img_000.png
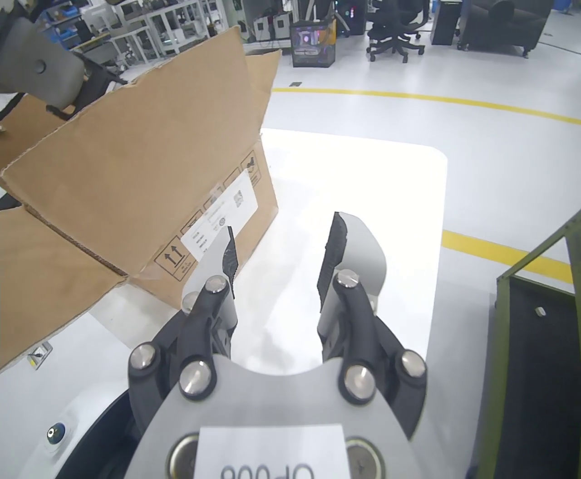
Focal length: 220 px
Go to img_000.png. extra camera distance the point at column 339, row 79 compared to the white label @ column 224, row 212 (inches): 76
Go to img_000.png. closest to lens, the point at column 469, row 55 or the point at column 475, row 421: point at column 475, row 421
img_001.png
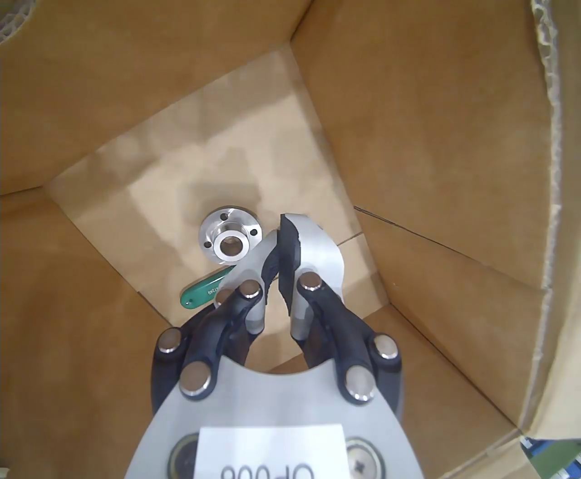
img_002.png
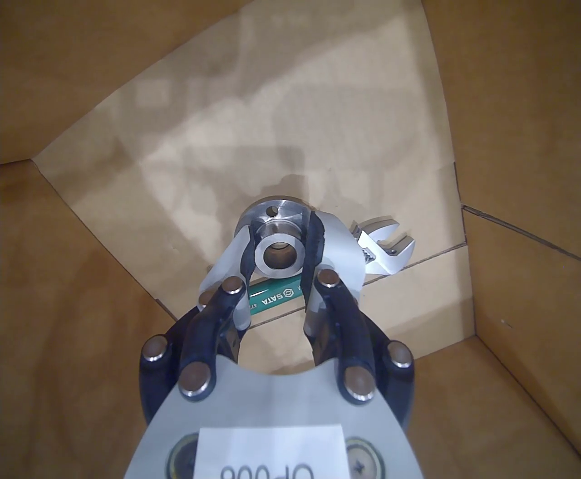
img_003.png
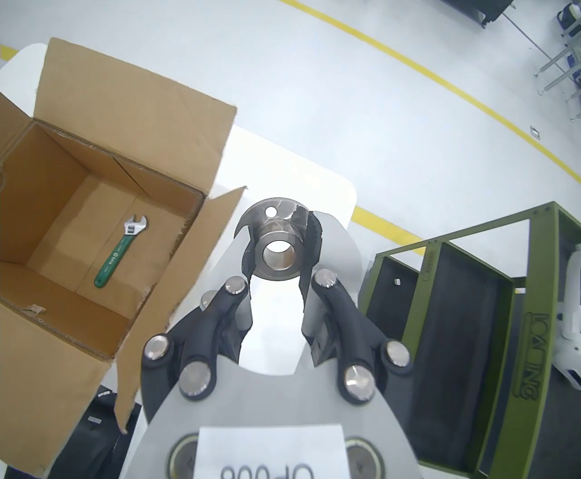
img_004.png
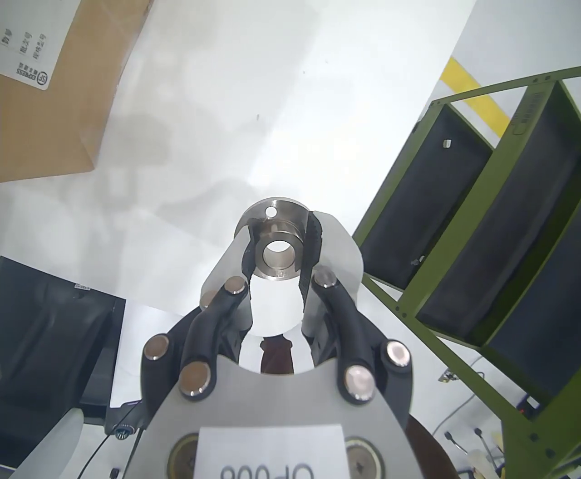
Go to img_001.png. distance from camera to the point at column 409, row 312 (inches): 9
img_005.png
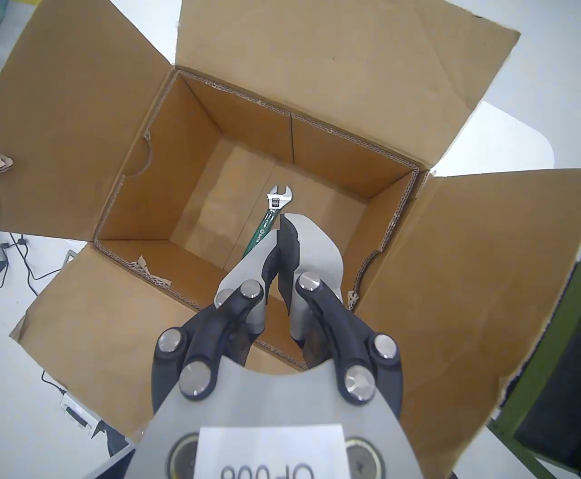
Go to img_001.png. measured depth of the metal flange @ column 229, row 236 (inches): 7
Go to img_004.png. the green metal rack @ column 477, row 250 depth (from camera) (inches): 20
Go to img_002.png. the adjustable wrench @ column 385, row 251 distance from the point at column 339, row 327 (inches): 3
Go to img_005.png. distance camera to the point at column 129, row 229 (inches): 11
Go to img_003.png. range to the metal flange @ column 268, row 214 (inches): 5
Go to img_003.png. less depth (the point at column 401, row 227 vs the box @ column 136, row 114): box @ column 136, row 114
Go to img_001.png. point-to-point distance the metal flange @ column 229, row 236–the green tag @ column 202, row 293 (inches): 3
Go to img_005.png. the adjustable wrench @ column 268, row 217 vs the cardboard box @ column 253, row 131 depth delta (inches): 2
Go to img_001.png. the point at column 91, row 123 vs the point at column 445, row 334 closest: point at column 91, row 123
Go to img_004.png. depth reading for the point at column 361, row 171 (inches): 9
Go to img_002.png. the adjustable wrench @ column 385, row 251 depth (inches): 6
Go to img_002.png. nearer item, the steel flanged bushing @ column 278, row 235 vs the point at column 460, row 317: steel flanged bushing @ column 278, row 235
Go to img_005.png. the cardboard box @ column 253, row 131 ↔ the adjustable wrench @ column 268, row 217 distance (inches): 5
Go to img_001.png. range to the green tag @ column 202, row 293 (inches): 8
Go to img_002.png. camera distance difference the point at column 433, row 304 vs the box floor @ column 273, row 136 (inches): 2
